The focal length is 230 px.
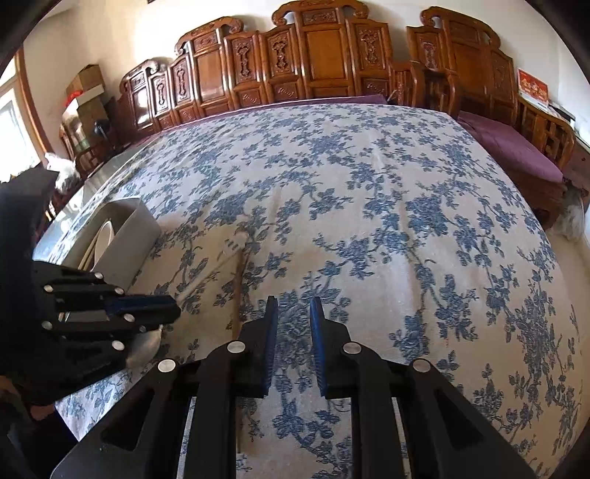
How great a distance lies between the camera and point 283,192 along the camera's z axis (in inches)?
10.66

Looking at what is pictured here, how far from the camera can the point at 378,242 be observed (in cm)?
19.8

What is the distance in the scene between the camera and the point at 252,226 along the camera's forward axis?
240 millimetres

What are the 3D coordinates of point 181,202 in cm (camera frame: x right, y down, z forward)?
(-16.6, -6.9, 30.5)

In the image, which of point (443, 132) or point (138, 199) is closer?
point (138, 199)

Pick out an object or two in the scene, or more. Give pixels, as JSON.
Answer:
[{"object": "purple cushion", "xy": [516, 151]}]

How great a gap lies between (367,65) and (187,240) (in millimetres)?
1215

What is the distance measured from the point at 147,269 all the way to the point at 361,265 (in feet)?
0.758

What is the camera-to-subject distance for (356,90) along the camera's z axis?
94.2 centimetres

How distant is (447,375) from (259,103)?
139.7cm

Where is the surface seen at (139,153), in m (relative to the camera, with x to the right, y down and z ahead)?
(-0.531, -0.328, 0.598)

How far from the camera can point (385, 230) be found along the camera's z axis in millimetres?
206

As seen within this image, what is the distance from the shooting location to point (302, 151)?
1.108 feet

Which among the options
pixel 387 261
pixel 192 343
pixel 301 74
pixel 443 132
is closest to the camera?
pixel 192 343

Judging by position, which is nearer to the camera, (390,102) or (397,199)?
(397,199)

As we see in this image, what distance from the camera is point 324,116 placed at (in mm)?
452

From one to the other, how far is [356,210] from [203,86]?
4.811ft

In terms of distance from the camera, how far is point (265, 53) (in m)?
0.912
